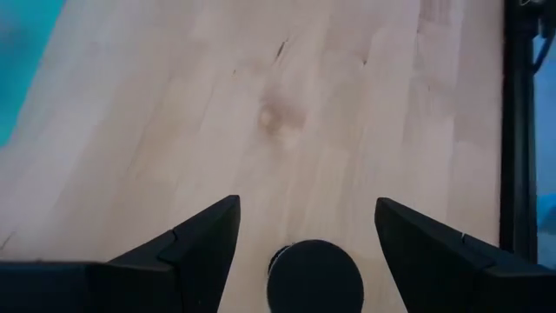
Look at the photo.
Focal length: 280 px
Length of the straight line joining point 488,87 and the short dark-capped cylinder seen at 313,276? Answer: 11.2 inches
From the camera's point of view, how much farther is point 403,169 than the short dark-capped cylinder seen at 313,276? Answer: 4.9 inches
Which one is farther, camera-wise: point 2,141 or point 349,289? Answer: point 2,141
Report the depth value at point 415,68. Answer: 11.4 inches
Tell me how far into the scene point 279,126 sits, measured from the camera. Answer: 10.4 inches
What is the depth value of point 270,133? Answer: 10.3 inches
